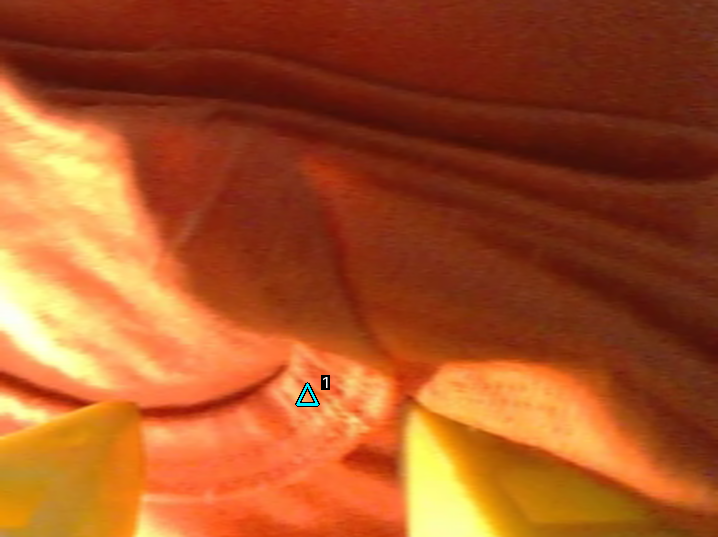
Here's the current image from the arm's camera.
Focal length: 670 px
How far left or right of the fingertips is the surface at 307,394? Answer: My estimate is 0.5 cm right.
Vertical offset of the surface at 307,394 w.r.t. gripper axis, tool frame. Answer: It's 0.4 cm up.
